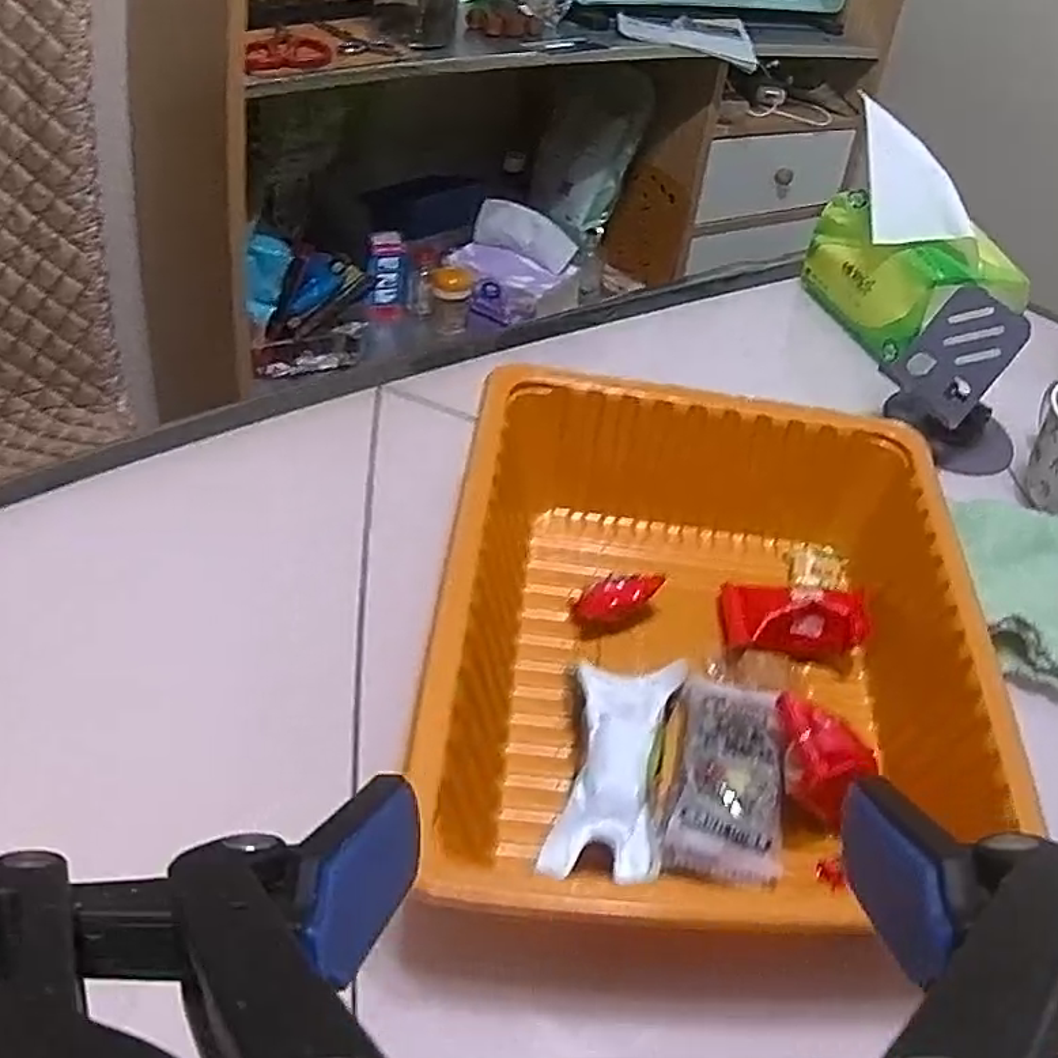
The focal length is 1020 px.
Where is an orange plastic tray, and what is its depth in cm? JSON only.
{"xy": [589, 482], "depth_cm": 49.3}
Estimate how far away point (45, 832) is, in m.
0.323
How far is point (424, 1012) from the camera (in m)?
0.308
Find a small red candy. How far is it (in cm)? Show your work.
Pixel: (619, 599)
Edge pixels: (571, 609), (656, 592)
Apparent span = sqrt((656 - 571)^2 + (609 - 592)^2) = 87 px
True span ≈ 3.8 cm
Distance = focal length * true span / apparent span = 1020 * 3.8 / 87 = 44.6 cm
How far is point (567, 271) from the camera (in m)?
1.183
